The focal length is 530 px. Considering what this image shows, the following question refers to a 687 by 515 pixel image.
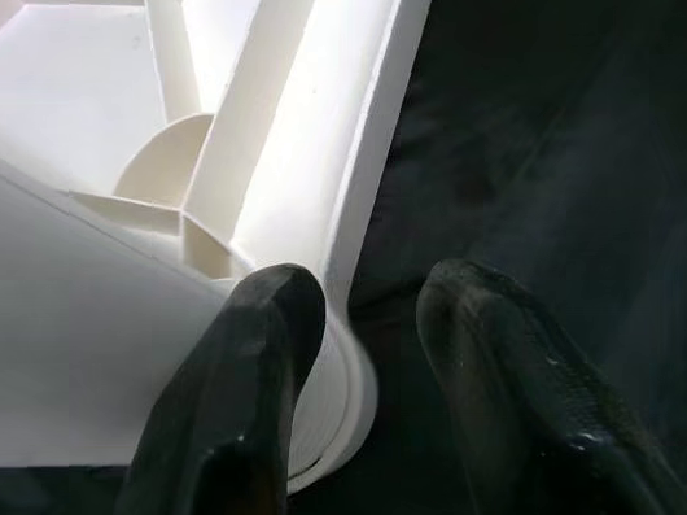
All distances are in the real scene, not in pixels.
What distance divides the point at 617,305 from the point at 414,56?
0.109 metres

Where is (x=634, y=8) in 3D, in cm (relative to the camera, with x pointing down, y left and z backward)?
(-8.6, -10.1, -18.5)

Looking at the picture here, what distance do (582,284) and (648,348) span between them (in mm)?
25

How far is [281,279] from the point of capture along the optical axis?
0.270 ft

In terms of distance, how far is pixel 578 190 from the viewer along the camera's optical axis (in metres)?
0.172

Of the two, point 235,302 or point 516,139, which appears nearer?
point 235,302

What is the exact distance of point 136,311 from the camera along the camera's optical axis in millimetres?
75

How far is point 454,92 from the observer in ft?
0.622

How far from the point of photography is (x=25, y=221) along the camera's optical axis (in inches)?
2.50

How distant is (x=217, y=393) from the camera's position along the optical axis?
0.203 feet

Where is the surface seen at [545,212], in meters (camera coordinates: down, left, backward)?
(-0.015, -0.065, -0.172)

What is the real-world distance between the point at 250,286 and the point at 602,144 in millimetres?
142

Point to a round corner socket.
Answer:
(337,395)

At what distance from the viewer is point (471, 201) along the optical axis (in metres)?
0.177

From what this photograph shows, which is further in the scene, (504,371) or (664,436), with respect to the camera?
(664,436)

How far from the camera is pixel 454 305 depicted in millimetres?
84
